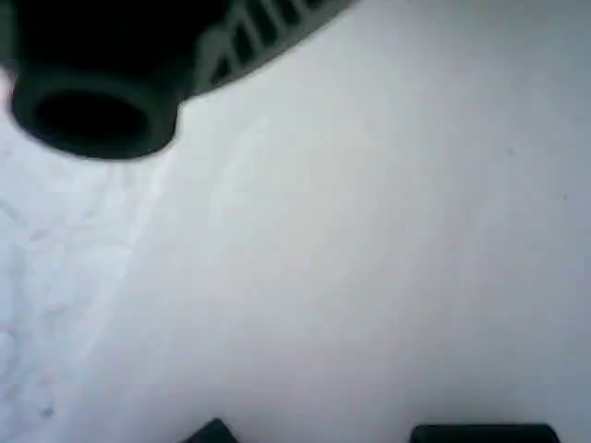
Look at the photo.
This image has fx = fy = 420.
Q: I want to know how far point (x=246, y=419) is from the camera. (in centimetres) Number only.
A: 26.4
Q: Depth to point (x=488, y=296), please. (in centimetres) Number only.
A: 25.8
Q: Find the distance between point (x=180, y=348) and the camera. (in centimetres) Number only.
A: 25.7
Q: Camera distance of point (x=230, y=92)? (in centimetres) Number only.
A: 23.8
